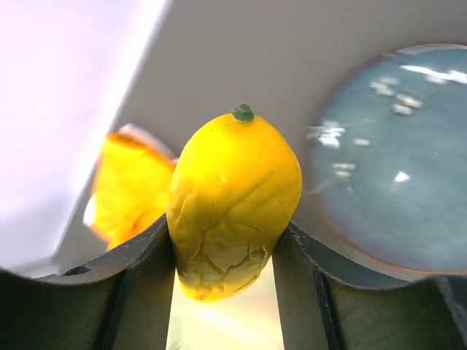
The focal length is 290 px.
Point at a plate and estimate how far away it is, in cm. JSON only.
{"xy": [394, 160], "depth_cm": 29.2}
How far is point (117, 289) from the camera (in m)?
0.062
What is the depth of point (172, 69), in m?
0.495
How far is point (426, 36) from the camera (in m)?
0.271
